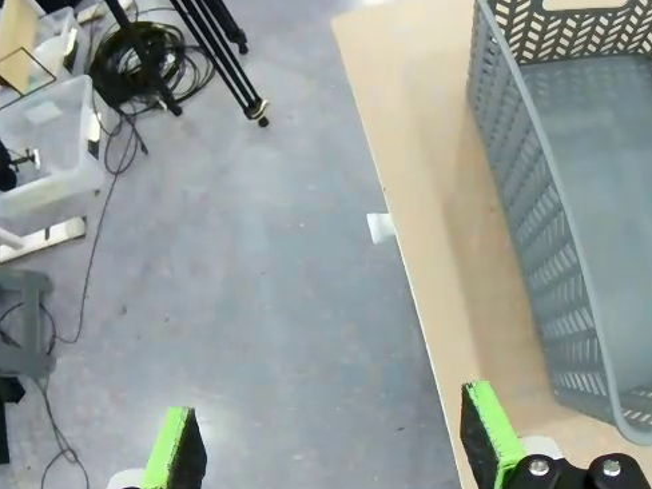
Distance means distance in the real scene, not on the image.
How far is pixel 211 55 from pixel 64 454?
1.235 m

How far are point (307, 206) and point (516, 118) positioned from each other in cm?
106.5

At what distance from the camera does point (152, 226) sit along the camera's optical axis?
1.380 meters

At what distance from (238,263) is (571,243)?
3.754 ft

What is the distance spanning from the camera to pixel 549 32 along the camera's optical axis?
1.111 feet

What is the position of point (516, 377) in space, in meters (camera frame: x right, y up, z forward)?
(0.137, -0.096, 0.321)

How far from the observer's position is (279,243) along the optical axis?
1301 mm

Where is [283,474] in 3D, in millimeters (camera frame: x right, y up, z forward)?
(-112, -592, 1144)

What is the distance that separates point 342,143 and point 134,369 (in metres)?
0.877

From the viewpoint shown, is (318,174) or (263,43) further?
(263,43)

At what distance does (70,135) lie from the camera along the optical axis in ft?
4.969

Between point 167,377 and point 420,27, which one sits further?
point 167,377

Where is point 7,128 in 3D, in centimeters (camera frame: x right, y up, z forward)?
(-118.3, 43.7, 148.6)

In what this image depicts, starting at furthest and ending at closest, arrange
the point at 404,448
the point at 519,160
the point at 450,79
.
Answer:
the point at 404,448, the point at 450,79, the point at 519,160

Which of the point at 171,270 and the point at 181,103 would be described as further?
the point at 181,103

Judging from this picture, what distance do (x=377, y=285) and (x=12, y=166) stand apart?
4.414 feet

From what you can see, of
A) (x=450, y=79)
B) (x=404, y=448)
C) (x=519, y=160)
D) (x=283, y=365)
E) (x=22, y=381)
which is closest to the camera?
(x=519, y=160)

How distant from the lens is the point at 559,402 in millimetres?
311

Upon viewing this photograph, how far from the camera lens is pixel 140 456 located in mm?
1211

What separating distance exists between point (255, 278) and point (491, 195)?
990 millimetres

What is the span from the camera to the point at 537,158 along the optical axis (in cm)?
24.3

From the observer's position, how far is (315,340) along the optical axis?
1221 millimetres

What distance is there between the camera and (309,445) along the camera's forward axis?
1.155 meters
